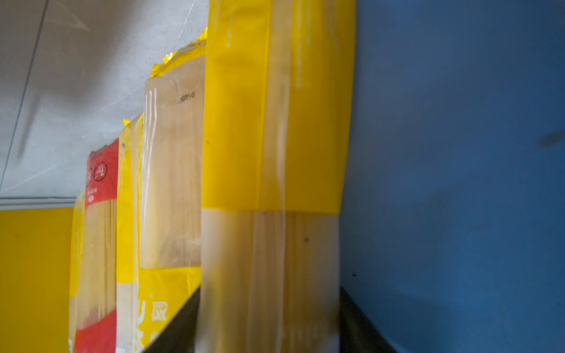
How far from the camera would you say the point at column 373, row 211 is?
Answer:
About 9.1 centimetres.
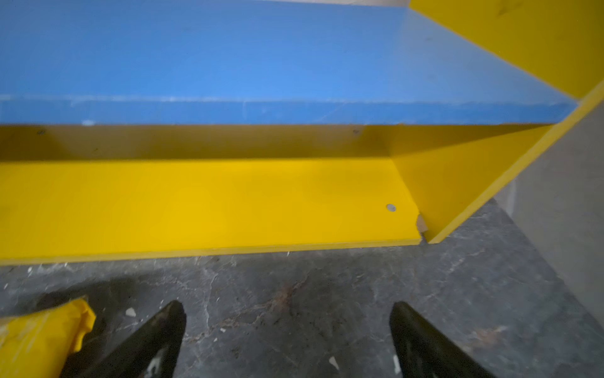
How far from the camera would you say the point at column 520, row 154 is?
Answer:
About 13.6 centimetres.
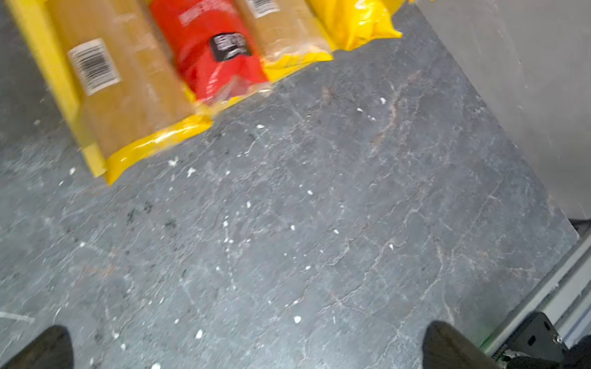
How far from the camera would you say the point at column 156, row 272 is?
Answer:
About 38.8 centimetres.
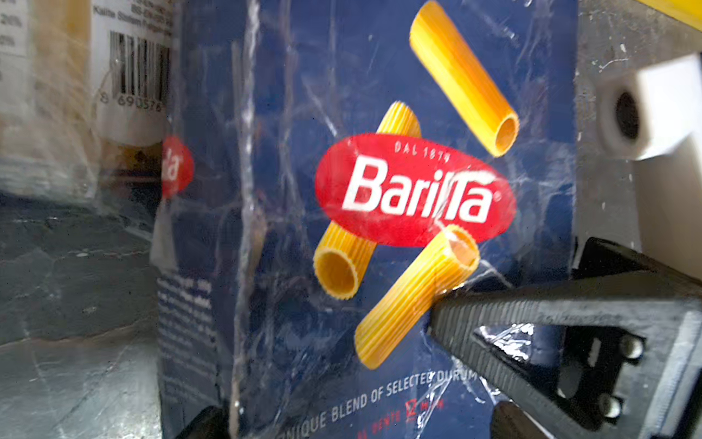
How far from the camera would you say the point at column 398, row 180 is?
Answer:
About 11.6 centimetres.
